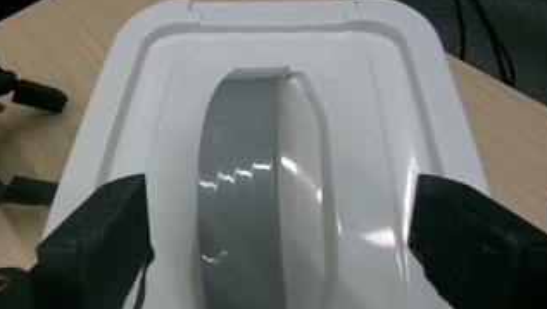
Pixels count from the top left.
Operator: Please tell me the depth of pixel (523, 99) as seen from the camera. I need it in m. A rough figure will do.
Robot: 0.35 meters
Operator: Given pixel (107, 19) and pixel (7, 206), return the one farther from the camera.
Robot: pixel (107, 19)
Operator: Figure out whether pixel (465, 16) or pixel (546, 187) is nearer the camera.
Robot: pixel (546, 187)
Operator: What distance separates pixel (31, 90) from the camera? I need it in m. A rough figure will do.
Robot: 0.31 meters
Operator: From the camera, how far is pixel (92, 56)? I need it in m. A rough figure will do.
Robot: 0.38 meters
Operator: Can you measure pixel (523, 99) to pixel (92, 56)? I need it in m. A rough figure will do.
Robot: 0.41 meters
